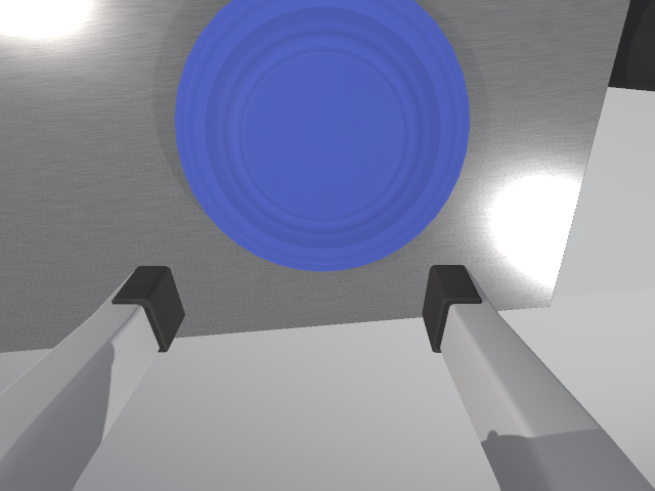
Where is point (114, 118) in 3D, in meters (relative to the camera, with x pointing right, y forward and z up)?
(-0.196, 0.328, 0.117)

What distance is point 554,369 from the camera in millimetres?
1378

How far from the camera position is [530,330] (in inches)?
50.44

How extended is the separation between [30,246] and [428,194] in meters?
0.424

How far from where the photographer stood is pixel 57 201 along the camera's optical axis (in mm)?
363

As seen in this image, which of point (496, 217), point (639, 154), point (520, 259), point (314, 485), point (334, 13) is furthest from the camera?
point (314, 485)

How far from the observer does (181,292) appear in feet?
1.374

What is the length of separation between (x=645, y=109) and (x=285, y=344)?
1257 millimetres

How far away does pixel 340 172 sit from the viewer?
0.355 metres

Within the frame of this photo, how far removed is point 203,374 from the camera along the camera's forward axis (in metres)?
1.326

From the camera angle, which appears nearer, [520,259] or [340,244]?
[340,244]

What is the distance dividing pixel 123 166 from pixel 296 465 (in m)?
1.653

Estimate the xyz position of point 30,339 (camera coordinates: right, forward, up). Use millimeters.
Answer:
(-369, 444, -116)

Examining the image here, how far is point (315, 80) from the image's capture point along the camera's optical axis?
31.5 cm

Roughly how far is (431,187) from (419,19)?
0.143 m

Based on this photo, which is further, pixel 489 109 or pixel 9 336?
pixel 9 336

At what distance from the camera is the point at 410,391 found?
140.6 cm
